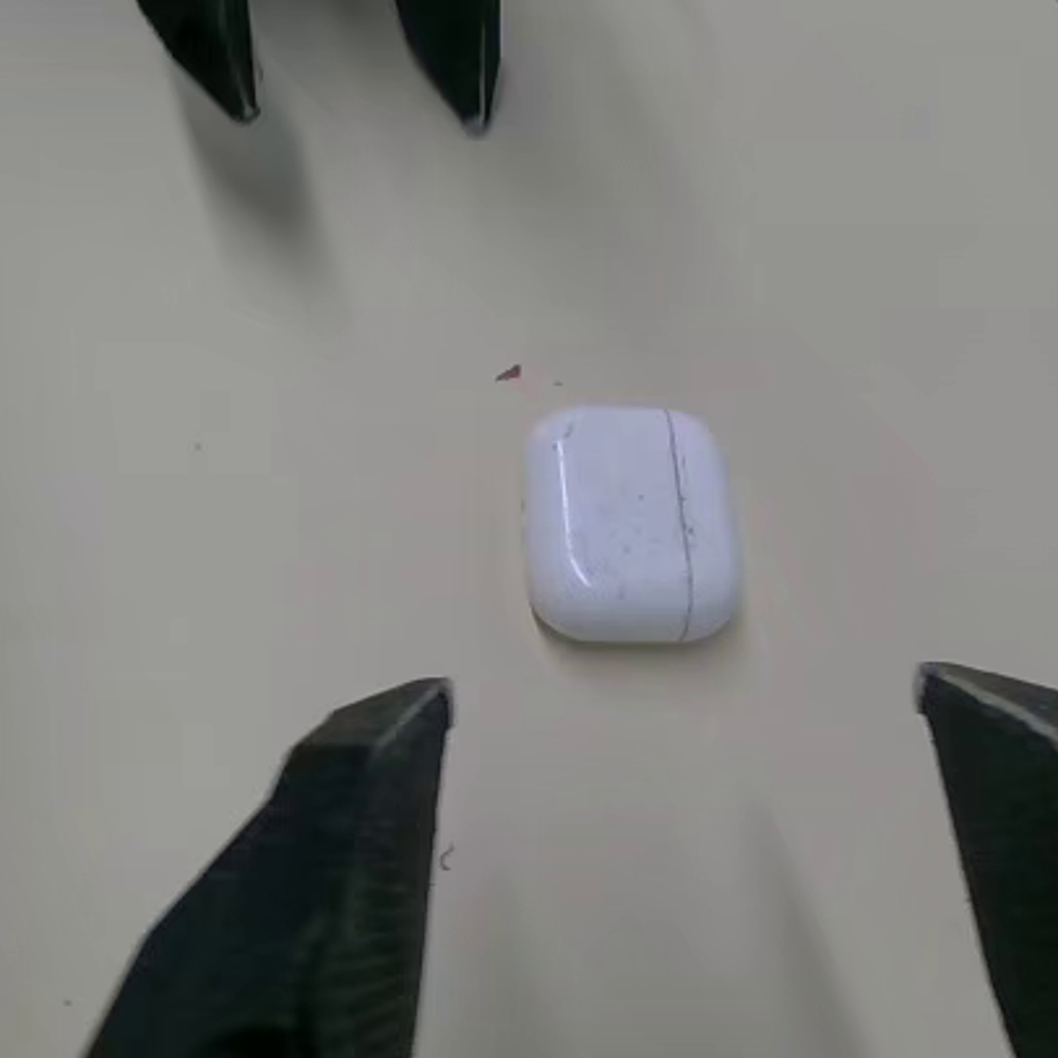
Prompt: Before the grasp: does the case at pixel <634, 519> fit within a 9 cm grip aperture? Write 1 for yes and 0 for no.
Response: 1

